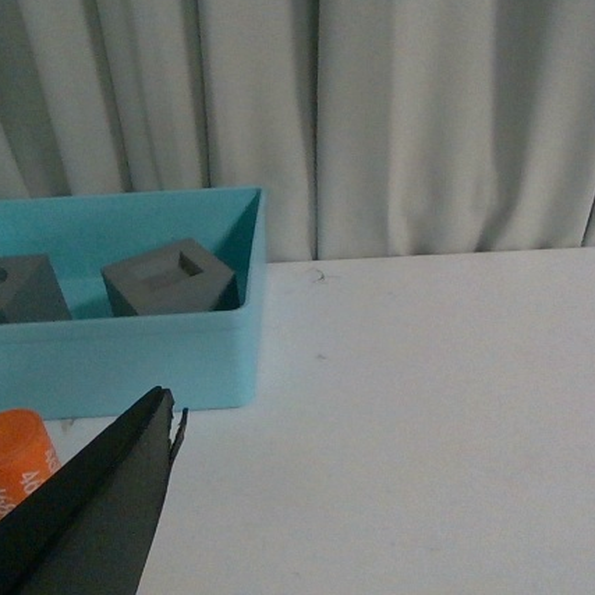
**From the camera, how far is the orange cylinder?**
32.2 centimeters

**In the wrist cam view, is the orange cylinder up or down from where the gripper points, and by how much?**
down by 18.7 centimeters

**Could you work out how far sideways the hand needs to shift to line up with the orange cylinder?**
left by 19.6 centimeters

